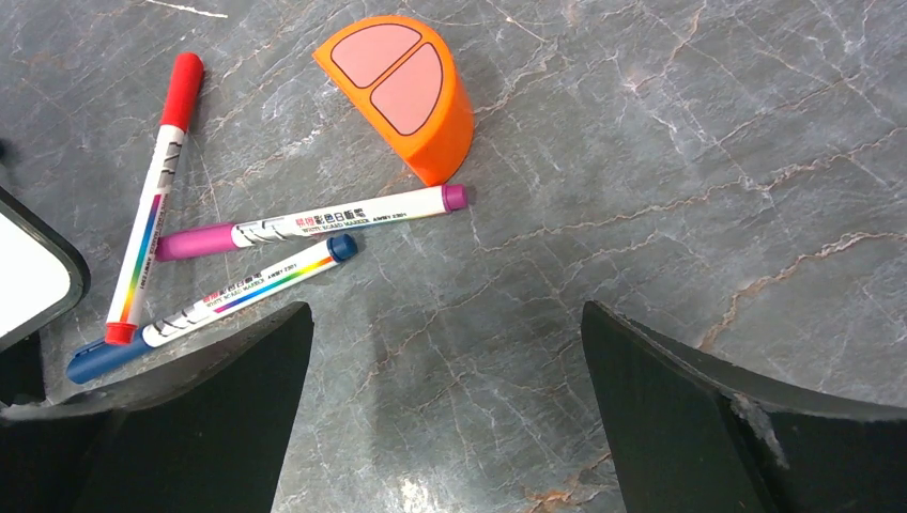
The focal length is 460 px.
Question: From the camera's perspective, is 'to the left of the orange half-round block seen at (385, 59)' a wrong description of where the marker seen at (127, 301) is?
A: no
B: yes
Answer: A

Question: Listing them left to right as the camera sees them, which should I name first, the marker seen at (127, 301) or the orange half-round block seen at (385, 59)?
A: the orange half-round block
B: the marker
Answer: B

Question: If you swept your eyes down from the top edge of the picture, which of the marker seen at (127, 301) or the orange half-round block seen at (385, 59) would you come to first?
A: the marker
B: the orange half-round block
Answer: B

